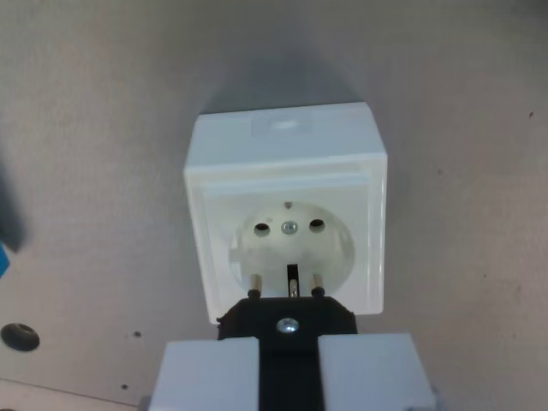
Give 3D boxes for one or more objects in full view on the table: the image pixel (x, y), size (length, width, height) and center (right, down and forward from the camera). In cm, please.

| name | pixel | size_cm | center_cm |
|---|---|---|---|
| white power socket | [268, 191] | [5.9, 5.8, 5.1] | [0.5, 0.0, 18.4] |

